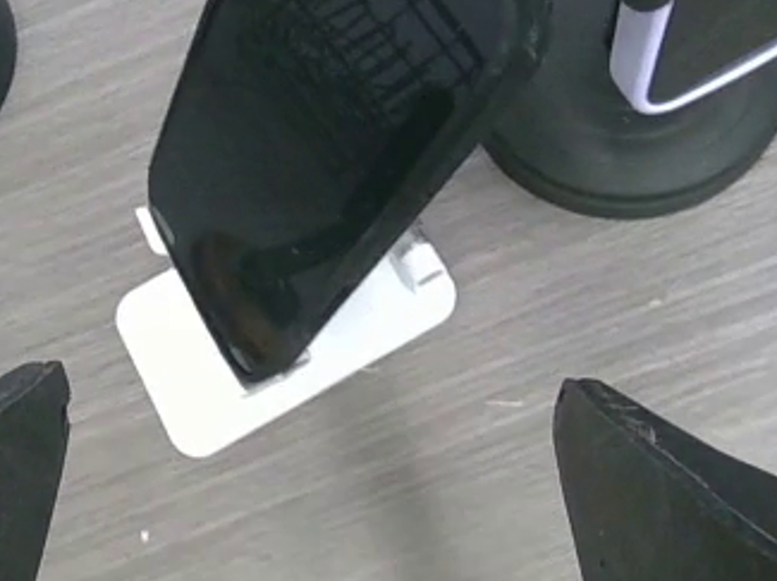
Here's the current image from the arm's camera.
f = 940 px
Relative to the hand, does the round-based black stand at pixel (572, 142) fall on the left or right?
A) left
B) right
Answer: B
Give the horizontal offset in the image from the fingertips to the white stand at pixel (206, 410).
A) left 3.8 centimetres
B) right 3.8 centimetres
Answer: A
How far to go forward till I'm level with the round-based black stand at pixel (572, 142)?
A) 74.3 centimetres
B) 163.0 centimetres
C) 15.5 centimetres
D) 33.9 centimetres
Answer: C
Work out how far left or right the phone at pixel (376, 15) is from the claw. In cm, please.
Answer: Right 1.2 centimetres
